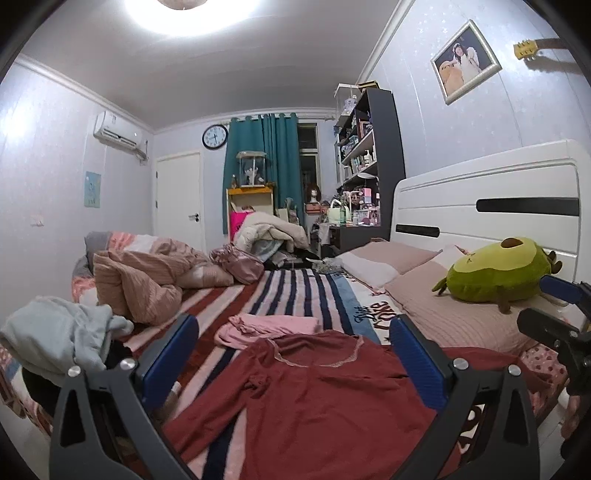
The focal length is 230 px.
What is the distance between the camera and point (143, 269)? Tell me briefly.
Roughly 70 centimetres from the viewpoint.

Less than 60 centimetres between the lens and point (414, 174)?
No

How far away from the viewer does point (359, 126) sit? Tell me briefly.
That's 192 centimetres.

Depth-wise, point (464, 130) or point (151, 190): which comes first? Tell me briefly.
point (464, 130)

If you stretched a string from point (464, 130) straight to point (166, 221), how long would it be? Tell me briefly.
365 centimetres or so.

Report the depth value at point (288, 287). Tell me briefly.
About 116 centimetres from the camera.

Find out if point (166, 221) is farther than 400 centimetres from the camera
No

